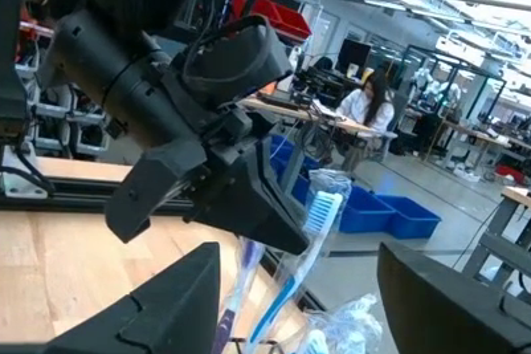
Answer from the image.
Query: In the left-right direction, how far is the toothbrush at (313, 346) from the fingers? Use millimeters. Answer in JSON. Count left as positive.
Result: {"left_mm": -16}
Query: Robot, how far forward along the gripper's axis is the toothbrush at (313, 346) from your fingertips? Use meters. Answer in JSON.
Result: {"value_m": 0.069}
